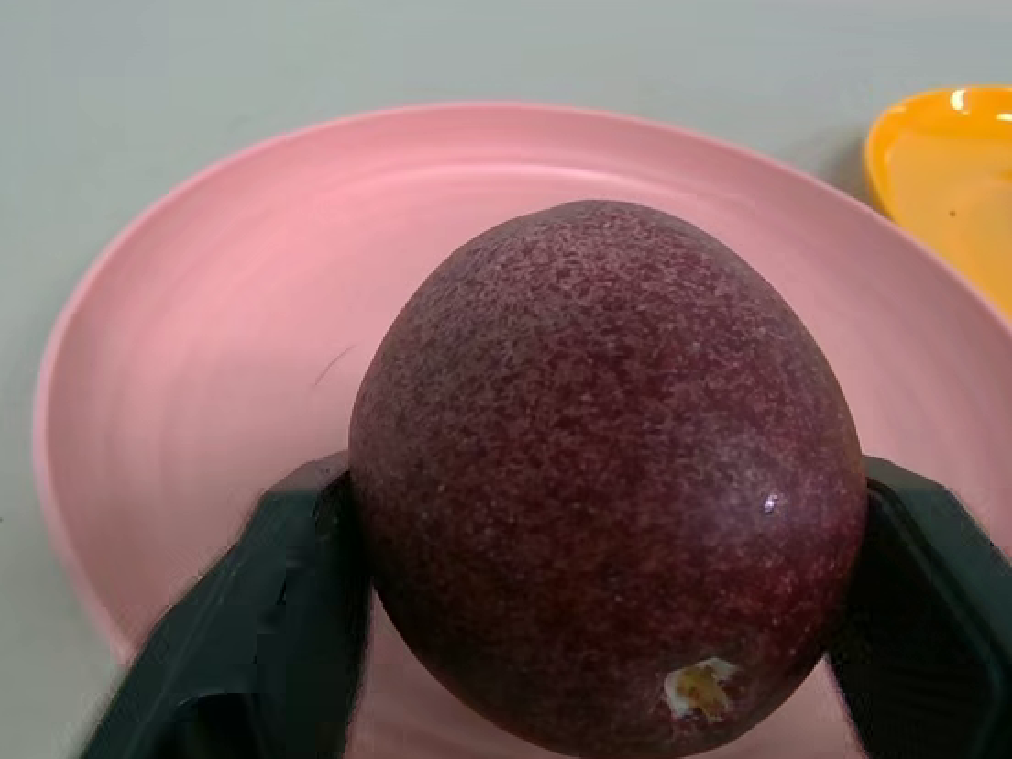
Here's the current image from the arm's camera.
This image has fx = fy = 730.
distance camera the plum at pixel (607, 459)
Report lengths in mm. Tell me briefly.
From where the picture was taken, the plum at pixel (607, 459) is about 68 mm away.
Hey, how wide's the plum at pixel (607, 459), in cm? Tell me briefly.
The real-world width of the plum at pixel (607, 459) is close to 5.9 cm.
